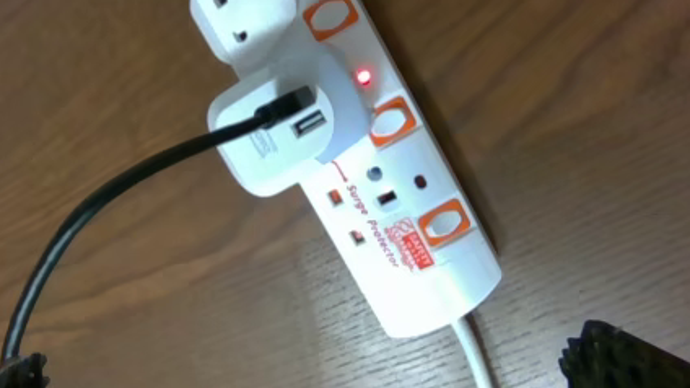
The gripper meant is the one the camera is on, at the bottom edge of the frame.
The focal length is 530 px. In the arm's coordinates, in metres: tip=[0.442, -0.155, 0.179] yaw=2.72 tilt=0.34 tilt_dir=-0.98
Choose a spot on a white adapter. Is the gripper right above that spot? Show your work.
White adapter: at (283, 23)
Going straight down, the gripper lands at: (390, 182)
Offset right in the image: about -0.049 m
Offset up in the image: about 0.071 m
Image right, in the arm's axes = (cos(yaw), sin(yaw)) = (cos(2.72), sin(2.72)) = (-0.912, 0.409)
Image up, in the arm's axes = (-sin(yaw), cos(yaw)) = (-0.409, -0.912)
Move = offset right * image right + offset up * image up = -0.049 * (-0.912, 0.409) + 0.071 * (-0.409, -0.912) = (0.016, -0.085) m
New position = tip + move = (0.442, -0.155) + (0.016, -0.085) = (0.458, -0.240) m
Distance to move = sqrt(0.016^2 + (-0.085)^2) = 0.086 m
Lined up (within 0.02 m)? 0.086 >= 0.02, so no
